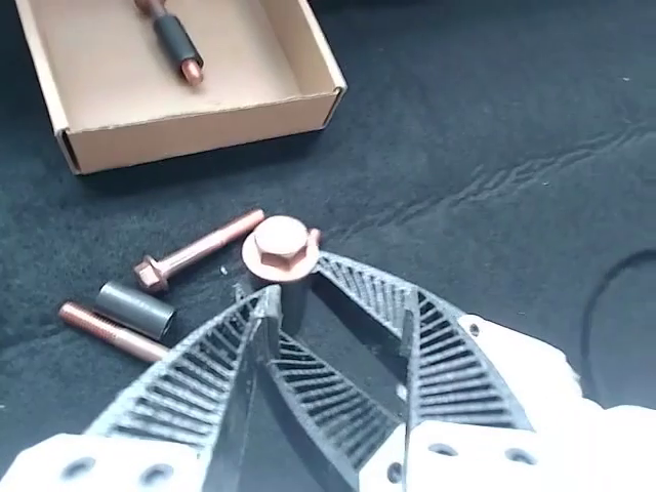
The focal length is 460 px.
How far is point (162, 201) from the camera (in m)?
0.250
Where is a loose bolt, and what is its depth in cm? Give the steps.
Position in the image: (200, 250)
Endpoints: (139, 280), (264, 217)
Span in the image = sqrt((264 - 139)**2 + (280 - 217)**2) = 140 px
Real span ~ 7.6 cm
Depth = focal length * real span / span in the image = 460 * 7.6 / 140 = 25.0 cm
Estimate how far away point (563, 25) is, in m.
0.444
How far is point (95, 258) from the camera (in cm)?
22.9
